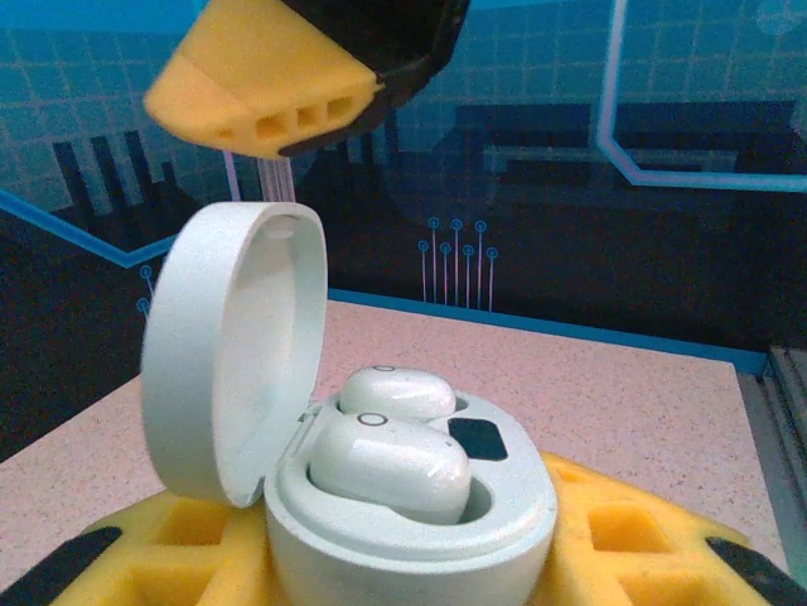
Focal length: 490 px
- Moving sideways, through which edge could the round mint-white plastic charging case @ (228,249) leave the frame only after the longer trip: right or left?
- Right.
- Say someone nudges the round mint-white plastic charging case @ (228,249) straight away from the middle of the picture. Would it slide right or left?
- Left.
